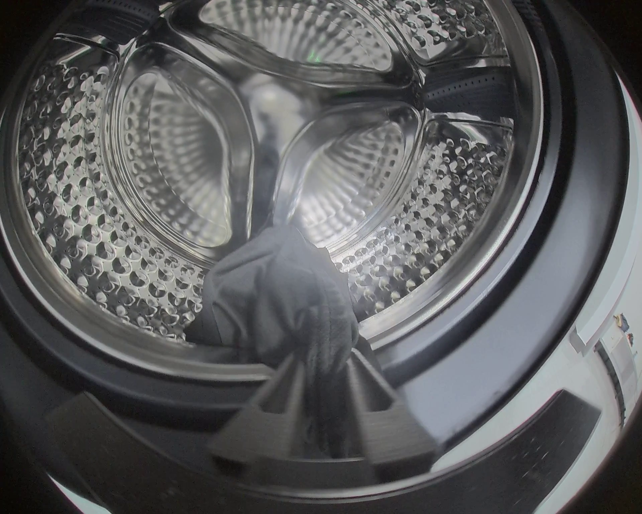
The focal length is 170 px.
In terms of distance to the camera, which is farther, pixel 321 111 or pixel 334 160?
pixel 334 160

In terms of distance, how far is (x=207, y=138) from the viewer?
0.168m

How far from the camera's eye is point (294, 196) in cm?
24.8

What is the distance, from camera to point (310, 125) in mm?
188

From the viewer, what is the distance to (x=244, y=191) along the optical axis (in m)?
0.218

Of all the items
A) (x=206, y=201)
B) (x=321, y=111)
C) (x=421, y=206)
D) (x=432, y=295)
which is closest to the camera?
(x=432, y=295)

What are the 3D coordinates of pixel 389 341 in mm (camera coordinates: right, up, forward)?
(45, -56, 102)

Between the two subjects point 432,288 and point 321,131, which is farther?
point 321,131

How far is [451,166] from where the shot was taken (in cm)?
21.1

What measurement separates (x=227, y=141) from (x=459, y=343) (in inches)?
11.74

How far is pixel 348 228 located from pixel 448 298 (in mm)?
242

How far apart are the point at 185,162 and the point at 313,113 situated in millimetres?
181

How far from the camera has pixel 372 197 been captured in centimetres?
31.4

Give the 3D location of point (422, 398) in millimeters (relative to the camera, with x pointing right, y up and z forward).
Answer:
(57, -79, 70)

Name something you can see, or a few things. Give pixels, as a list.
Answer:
- drum (86, 221)
- door seal (569, 221)
- dark garment (280, 294)

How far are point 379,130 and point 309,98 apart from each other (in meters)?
0.132

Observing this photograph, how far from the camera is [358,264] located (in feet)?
0.993

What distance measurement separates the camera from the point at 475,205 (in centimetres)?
18.4
